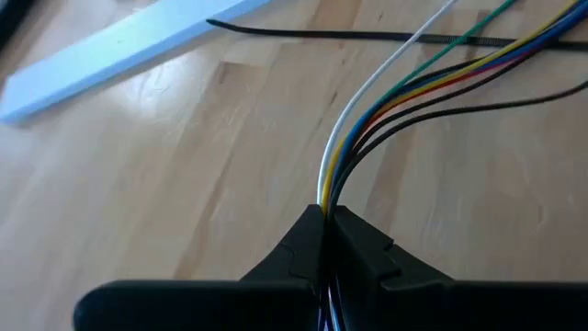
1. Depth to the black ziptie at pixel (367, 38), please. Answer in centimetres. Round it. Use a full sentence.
The black ziptie at pixel (367, 38) sits 18cm from the camera.
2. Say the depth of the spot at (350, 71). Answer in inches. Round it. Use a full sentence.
The spot at (350, 71) is at a depth of 7in.
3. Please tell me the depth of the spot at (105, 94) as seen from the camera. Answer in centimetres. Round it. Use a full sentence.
The camera sees the spot at (105, 94) at a depth of 24cm.
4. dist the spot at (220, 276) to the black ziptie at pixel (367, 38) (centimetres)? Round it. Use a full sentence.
The direct distance between the spot at (220, 276) and the black ziptie at pixel (367, 38) works out to 16cm.
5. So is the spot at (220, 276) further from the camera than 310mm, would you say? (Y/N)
N
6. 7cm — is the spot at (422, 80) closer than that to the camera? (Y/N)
N
